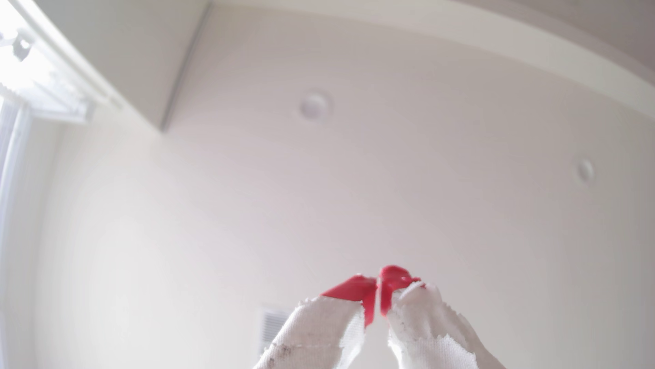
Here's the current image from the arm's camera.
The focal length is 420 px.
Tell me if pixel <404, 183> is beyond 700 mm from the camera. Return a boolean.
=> true
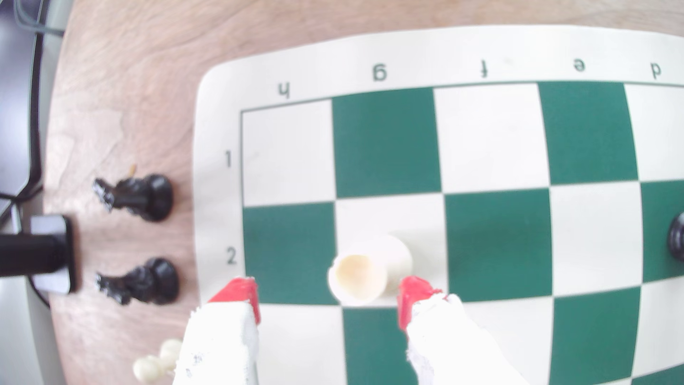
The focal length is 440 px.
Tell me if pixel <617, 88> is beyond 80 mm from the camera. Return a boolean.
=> true
